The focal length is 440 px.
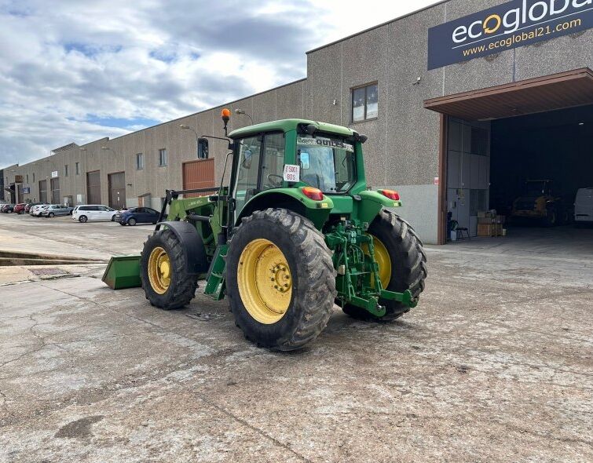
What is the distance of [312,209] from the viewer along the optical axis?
15.3 ft

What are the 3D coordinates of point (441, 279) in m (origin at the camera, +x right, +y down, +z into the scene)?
(3.05, 1.02, 9.29)

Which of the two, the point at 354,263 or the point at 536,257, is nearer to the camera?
the point at 354,263

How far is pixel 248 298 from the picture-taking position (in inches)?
195

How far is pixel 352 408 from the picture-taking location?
335 centimetres

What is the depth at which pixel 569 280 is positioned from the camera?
9.06m

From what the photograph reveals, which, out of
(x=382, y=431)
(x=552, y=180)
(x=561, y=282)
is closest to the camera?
(x=382, y=431)

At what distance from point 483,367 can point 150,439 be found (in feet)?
9.82

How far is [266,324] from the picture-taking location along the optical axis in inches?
183

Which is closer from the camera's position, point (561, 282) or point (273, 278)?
point (273, 278)

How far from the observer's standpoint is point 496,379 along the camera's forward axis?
3.88 m

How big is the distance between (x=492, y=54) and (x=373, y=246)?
12.6 meters

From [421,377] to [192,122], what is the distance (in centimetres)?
3091

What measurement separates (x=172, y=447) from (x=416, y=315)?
13.5 ft

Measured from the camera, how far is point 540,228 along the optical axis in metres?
22.9

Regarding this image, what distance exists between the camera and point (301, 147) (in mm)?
5168

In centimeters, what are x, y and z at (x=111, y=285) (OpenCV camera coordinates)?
(-343, 100, 821)

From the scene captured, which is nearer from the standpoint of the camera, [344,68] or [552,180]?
[344,68]

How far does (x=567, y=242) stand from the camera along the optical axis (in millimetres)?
16344

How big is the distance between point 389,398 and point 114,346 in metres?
3.09

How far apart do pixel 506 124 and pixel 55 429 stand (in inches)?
1111

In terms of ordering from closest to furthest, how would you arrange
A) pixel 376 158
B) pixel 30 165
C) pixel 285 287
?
pixel 285 287 < pixel 376 158 < pixel 30 165

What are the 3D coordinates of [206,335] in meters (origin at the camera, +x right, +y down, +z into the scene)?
(-1.06, 1.23, 5.23)
